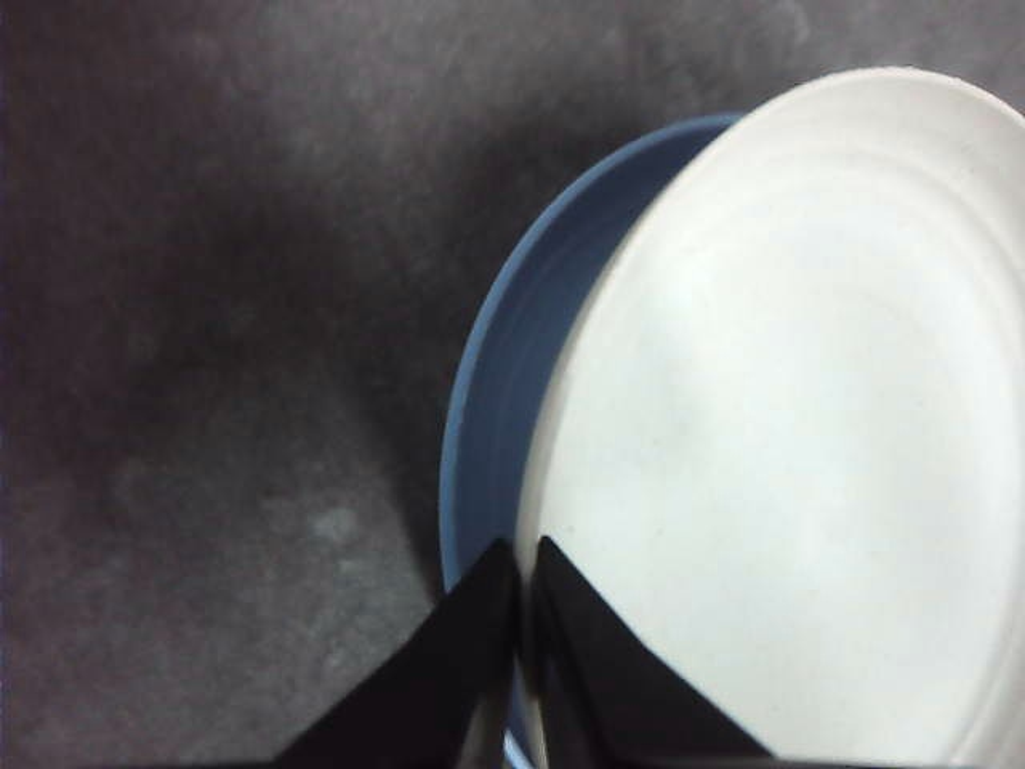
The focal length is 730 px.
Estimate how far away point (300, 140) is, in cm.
17.2
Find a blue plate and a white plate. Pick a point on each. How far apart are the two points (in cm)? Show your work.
Blue plate: at (514, 385), depth ~ 17.4 cm
White plate: at (777, 452), depth ~ 16.6 cm
Offset in the image plane ~ 6.2 cm
Depth offset = 17.4 - 16.6 = 0.8 cm
Distance = sqrt(offset in the image plane**2 + depth offset**2) = sqrt(6.2**2 + 0.8**2) = 6.3 cm
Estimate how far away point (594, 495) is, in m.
0.146
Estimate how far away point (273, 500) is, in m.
0.165
